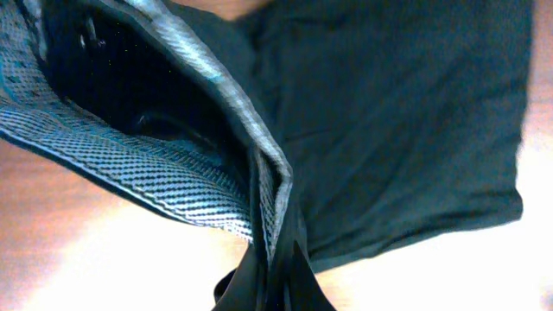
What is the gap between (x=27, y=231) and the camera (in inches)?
13.54

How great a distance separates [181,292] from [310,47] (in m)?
0.329

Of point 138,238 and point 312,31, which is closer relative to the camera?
point 312,31

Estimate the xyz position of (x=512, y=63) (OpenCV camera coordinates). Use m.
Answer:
(0.245, -0.097, 0.289)

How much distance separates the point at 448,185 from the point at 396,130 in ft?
0.270

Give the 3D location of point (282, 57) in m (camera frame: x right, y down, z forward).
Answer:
(0.006, -0.106, 0.301)

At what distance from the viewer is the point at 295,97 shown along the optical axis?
0.306 meters

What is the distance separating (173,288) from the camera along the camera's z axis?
1.135ft

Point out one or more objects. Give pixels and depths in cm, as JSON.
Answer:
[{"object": "shorts", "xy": [397, 112], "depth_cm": 30.6}]

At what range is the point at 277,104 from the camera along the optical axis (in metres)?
0.304

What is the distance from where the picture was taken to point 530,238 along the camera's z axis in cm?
31.4

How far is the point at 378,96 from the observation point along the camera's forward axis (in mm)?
306

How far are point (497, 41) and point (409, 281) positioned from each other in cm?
27.8

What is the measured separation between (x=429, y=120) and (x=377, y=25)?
4.60 inches

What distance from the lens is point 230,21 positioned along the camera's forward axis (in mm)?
297

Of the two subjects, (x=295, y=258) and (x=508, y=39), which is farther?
(x=508, y=39)

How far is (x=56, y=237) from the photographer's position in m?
0.344

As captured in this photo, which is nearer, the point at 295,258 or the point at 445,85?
the point at 295,258
